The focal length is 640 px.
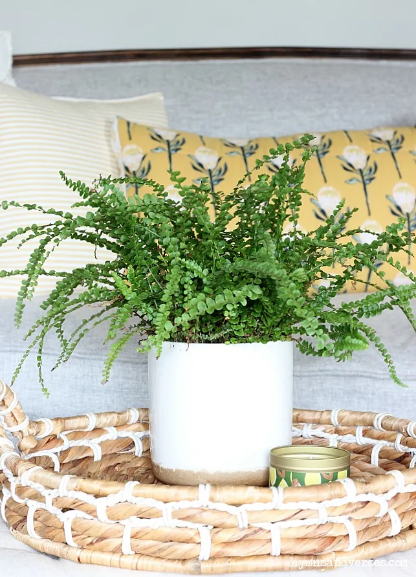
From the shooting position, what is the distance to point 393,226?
0.65 m

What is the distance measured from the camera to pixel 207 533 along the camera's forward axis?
581 millimetres

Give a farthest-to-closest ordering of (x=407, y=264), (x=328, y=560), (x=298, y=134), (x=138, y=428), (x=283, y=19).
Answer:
(x=283, y=19) > (x=298, y=134) > (x=407, y=264) > (x=138, y=428) > (x=328, y=560)

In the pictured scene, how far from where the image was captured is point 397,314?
121 centimetres

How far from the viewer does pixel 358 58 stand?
2.14 meters

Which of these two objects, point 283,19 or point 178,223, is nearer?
point 178,223

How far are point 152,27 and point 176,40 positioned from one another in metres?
0.10

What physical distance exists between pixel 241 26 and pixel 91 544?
77.1 inches

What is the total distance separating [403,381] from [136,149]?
2.94 feet

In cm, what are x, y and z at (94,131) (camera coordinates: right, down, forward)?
(-28, -38, 156)

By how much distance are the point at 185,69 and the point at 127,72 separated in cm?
18

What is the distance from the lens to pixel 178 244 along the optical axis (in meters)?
0.70

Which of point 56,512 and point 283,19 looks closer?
point 56,512

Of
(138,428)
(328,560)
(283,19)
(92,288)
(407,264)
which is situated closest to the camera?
(328,560)

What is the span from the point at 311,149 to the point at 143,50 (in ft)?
5.12

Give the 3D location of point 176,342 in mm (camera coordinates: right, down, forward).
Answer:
(-34, 58, 694)

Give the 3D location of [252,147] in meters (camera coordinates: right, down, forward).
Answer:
(0.12, -0.37, 1.70)

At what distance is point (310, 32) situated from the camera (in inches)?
86.0

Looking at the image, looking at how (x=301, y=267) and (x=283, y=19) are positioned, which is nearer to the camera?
(x=301, y=267)

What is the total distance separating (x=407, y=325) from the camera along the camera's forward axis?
3.69ft

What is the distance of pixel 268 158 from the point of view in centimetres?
68

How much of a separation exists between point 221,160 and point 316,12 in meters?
0.90

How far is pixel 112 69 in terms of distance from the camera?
201cm
